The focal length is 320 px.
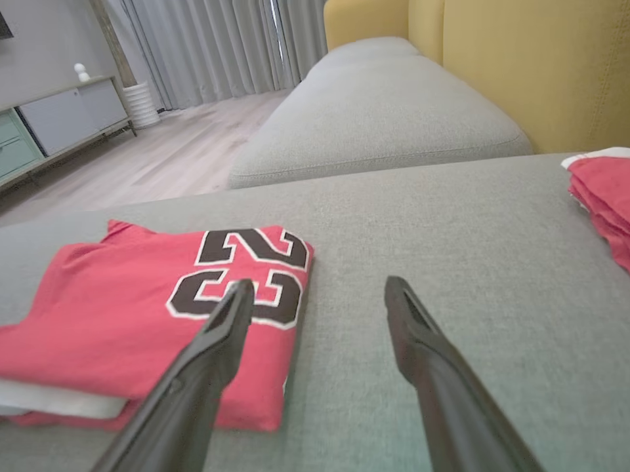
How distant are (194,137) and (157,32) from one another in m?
1.834

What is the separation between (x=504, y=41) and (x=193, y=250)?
0.778m

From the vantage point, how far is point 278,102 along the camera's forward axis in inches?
114.56

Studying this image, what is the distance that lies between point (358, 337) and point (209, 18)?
12.872 feet

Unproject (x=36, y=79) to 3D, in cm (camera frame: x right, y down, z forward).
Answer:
(-200.8, -113.2, 232.2)

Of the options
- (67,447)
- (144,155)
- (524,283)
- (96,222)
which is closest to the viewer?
(67,447)

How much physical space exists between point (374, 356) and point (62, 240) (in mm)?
392

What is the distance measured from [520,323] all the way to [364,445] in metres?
0.109

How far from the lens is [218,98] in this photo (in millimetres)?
3656

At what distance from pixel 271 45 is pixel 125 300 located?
3682 mm

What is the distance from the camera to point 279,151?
60.3 cm

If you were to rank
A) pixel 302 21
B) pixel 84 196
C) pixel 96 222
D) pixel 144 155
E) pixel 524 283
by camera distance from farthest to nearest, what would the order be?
pixel 302 21
pixel 144 155
pixel 84 196
pixel 96 222
pixel 524 283

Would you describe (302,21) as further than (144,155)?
Yes

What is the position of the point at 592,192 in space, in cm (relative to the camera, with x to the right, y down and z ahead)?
(19.6, -3.1, 22.6)

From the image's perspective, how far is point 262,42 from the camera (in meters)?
3.319

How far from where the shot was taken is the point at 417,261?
0.748ft

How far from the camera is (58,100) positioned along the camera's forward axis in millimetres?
2126

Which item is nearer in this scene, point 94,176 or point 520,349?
point 520,349

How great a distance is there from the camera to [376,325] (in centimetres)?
18.7

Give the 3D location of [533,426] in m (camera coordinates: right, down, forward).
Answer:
(0.096, 0.083, 0.132)

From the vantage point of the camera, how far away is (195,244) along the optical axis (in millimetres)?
229

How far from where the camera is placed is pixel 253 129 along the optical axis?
2.270 m

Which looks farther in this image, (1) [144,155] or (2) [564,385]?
(1) [144,155]
